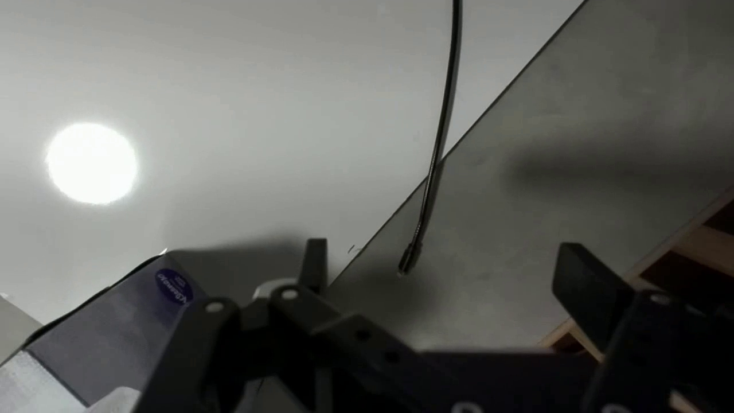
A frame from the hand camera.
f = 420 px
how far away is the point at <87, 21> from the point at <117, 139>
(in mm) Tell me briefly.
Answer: Estimated: 77 mm.
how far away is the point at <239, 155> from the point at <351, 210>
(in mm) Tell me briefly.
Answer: Estimated: 87 mm.
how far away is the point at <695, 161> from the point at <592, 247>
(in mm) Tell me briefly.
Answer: Estimated: 88 mm.
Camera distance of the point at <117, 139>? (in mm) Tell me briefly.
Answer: Somewhere near 294 mm.
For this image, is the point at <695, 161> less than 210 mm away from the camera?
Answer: Nope
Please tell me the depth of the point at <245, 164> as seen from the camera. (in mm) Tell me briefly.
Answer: I'd estimate 295 mm.
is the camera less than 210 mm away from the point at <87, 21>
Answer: Nope
